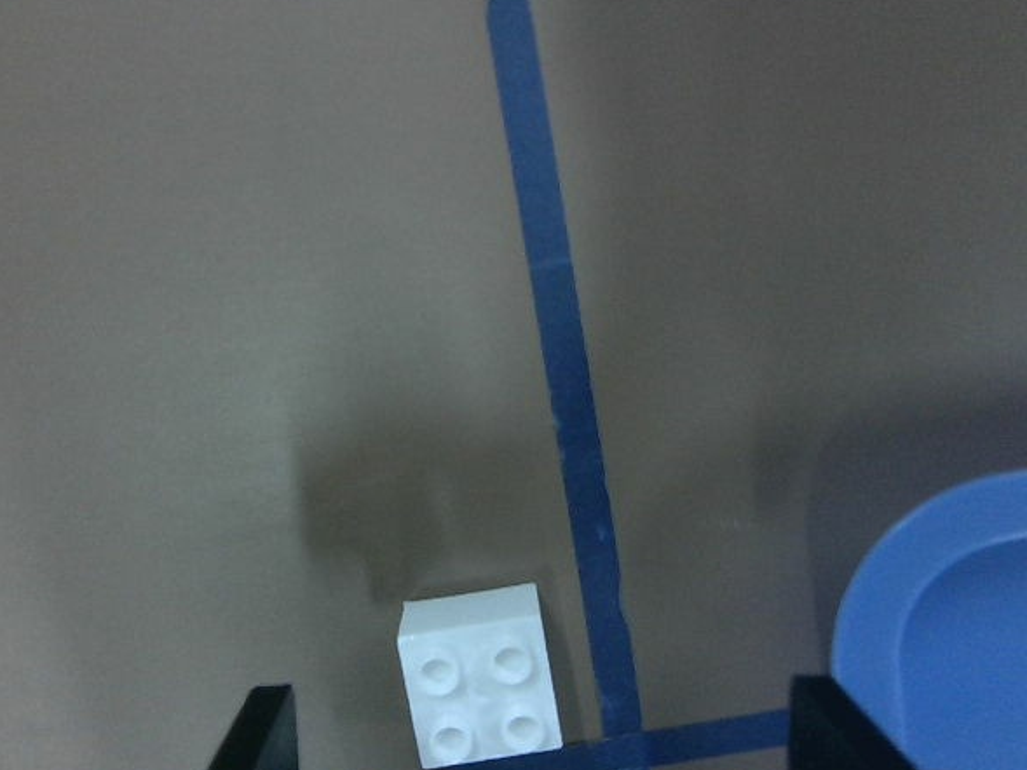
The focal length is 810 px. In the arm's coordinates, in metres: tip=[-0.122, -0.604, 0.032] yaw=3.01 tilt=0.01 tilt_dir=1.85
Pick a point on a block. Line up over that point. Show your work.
Block: pixel (483, 675)
Spot straight below the gripper: (531, 664)
Error right in the picture ≈ -0.011 m
Error up in the picture ≈ -0.002 m
Picture right, in the arm's axes = (cos(yaw), sin(yaw)) = (cos(3.01), sin(3.01)) = (-0.991, 0.131)
Picture up, in the arm's axes = (-sin(yaw), cos(yaw)) = (-0.131, -0.991)
Move = error right * picture right + error up * picture up = -0.011 * (-0.991, 0.131) + (-0.002) * (-0.131, -0.991) = (0.011, 0.001) m
Goal = tip + move = (-0.122, -0.604) + (0.011, 0.001) = (-0.111, -0.603) m
Length of the move = sqrt(0.011^2 + 0.001^2) = 0.011 m
Lined up to begin with (within 0.02 m)? 0.011 < 0.02, so yes
